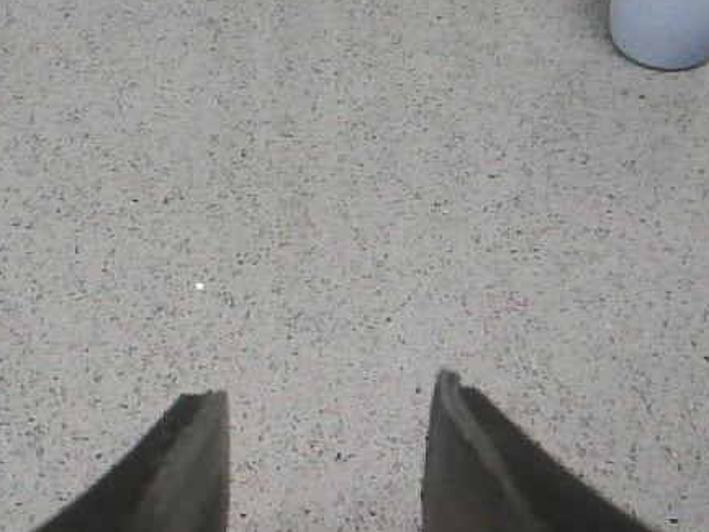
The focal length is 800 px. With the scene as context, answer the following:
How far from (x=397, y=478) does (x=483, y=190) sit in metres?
0.144

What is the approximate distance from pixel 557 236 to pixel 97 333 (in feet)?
0.654

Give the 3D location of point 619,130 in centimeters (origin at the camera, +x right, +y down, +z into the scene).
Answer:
(12.8, -6.6, 39.5)

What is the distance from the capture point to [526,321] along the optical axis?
33.0cm

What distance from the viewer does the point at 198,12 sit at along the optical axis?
442 mm

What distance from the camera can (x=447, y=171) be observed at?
37.7 centimetres

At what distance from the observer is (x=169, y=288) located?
1.094 feet

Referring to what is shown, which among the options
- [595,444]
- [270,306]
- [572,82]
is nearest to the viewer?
[595,444]

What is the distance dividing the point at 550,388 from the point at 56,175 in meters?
0.238

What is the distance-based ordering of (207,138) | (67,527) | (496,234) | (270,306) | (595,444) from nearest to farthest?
(67,527) → (595,444) → (270,306) → (496,234) → (207,138)

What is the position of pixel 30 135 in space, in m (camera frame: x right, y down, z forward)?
(-0.157, -0.063, 0.383)

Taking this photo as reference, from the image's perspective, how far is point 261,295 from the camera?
0.333 metres

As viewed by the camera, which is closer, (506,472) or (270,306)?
(506,472)

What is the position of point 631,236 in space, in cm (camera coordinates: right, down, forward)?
(12.1, -1.3, 35.7)

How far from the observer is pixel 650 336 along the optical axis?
0.328m

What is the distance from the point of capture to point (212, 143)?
38.4cm

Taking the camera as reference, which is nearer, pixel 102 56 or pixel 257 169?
pixel 257 169

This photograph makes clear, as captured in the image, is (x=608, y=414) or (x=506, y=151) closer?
(x=608, y=414)

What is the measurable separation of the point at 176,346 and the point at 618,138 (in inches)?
9.09

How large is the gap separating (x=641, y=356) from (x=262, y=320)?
5.92 inches

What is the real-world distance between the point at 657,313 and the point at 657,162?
0.086 m

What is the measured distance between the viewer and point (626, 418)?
30.6 cm

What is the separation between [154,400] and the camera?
30.4 centimetres
